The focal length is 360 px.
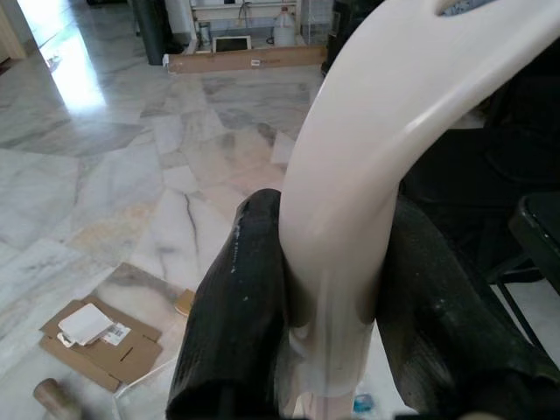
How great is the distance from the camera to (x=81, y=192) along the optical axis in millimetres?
1197

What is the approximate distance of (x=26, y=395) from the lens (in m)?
0.712

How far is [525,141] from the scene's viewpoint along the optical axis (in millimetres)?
955

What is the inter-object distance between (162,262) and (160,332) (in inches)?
8.26

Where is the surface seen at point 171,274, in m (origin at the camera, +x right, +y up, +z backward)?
(-0.286, -0.183, -0.925)

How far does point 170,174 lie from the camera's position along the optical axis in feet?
4.110

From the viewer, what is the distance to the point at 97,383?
2.365 ft

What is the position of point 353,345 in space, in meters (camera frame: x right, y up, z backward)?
(0.017, -0.033, -0.083)

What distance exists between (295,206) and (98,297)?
96.5cm

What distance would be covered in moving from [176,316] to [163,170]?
0.618 m

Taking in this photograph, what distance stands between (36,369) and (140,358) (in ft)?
0.733

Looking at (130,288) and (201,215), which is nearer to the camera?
(130,288)

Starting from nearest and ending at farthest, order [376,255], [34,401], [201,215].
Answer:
[376,255]
[34,401]
[201,215]

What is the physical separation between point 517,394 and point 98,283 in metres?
1.005

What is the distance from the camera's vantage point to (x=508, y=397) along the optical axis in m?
0.064

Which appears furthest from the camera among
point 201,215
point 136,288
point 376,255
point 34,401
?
point 201,215

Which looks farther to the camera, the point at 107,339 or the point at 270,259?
the point at 107,339

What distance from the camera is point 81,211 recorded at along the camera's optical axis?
1.121 metres

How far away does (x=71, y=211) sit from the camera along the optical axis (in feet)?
3.684

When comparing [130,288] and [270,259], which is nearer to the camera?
[270,259]

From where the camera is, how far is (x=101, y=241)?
1021 millimetres

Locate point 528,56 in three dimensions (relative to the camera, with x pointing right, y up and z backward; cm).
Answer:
(4.3, 2.5, -6.0)

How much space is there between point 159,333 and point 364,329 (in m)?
0.821
